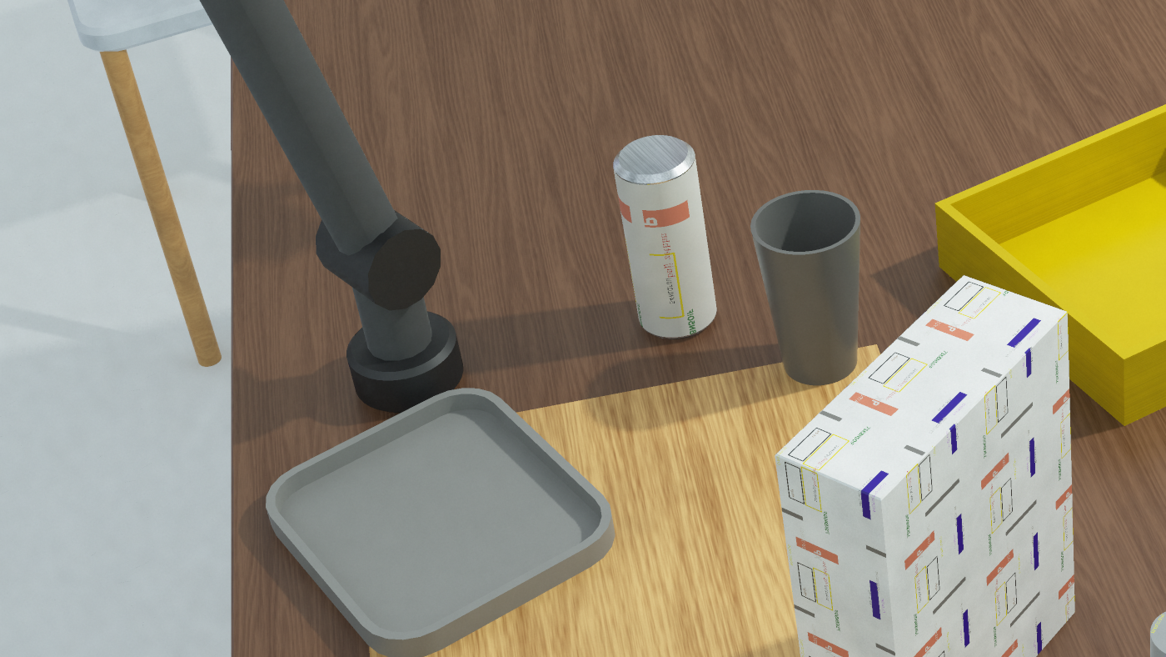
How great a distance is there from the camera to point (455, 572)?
4.598ft

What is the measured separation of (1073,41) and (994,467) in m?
0.690

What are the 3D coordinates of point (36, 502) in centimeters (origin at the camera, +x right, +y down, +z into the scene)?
(-60.7, 19.3, 257.4)

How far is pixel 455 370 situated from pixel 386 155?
0.995ft

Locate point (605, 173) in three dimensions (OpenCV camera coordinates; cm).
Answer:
(1.6, -11.5, 172.3)

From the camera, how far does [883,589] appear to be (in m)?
1.124

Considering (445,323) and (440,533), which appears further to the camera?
(445,323)

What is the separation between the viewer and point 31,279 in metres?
2.923

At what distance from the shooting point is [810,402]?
1.482 meters

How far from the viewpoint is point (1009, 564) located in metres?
1.218

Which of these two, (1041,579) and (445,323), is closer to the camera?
(1041,579)

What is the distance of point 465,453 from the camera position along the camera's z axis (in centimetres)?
148.7

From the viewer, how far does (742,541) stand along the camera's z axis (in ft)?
4.561

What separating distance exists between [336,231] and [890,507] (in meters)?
0.492

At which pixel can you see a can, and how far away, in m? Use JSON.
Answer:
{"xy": [665, 236], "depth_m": 1.497}

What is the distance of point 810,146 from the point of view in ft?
5.612

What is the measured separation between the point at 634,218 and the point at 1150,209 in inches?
14.39

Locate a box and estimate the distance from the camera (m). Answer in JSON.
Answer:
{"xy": [939, 490], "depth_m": 1.128}

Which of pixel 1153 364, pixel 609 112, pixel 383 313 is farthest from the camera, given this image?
pixel 609 112
